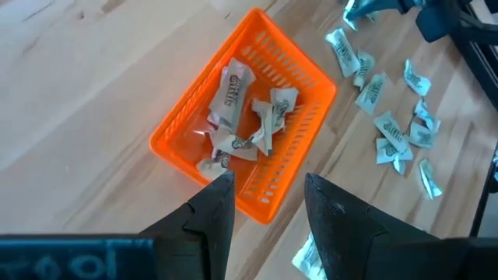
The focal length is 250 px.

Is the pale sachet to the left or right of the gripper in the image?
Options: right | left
right

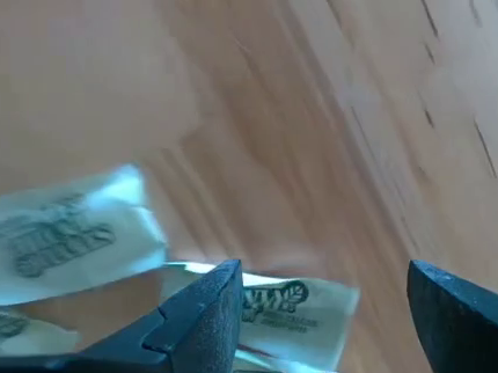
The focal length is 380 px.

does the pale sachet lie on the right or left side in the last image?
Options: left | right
left

